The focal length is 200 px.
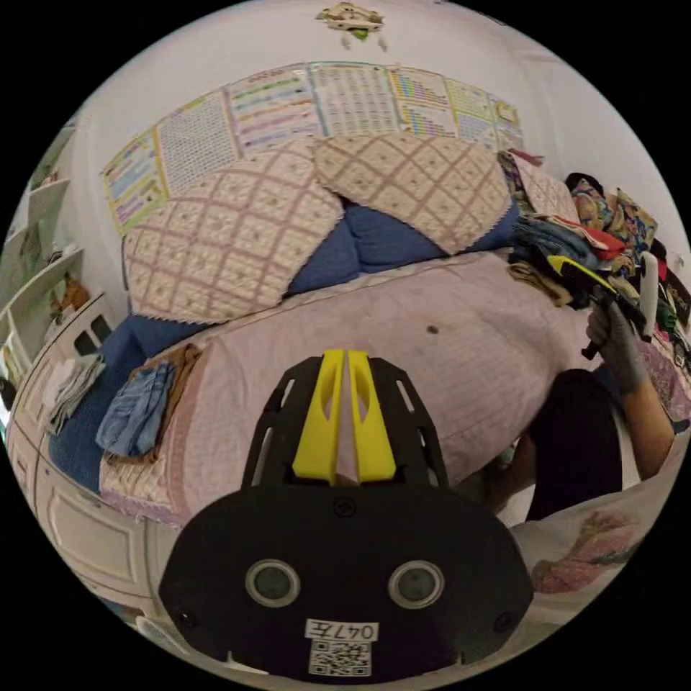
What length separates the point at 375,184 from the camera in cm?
75.4

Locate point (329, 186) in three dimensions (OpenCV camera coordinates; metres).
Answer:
(-0.085, -0.761, 0.748)

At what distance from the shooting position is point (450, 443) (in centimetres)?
35.1

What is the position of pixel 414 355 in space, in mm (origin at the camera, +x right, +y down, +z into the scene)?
(179, 11, 523)

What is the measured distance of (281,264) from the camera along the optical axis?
776mm

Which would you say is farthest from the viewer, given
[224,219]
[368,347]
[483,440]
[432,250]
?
[432,250]

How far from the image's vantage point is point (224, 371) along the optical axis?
0.596 metres

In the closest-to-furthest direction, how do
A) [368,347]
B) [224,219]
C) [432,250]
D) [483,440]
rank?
[483,440], [368,347], [224,219], [432,250]

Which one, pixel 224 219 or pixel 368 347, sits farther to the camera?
pixel 224 219

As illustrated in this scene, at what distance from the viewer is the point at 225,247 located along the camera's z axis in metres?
0.708

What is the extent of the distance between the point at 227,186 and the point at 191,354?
75.9 cm

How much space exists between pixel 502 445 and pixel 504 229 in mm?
1246

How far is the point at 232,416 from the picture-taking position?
0.468 m

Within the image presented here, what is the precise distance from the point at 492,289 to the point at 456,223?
0.430 metres

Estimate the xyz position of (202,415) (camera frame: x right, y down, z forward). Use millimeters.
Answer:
(-422, 186, 482)

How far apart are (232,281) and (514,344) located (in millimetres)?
1058

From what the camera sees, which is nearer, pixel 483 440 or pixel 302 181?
pixel 483 440

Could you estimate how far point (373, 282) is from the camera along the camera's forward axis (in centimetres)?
88.6

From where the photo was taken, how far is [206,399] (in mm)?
525

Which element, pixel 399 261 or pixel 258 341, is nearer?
pixel 258 341

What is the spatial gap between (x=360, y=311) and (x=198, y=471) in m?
0.699

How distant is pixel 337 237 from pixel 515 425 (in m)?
0.938

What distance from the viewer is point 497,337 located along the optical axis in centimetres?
51.2
